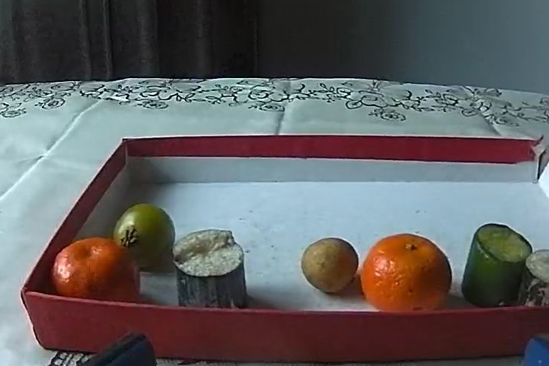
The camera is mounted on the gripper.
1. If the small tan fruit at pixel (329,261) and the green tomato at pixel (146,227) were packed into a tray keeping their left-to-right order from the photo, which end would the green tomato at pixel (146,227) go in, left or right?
left
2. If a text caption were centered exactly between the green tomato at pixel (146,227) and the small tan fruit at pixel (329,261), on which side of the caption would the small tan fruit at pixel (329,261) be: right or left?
right
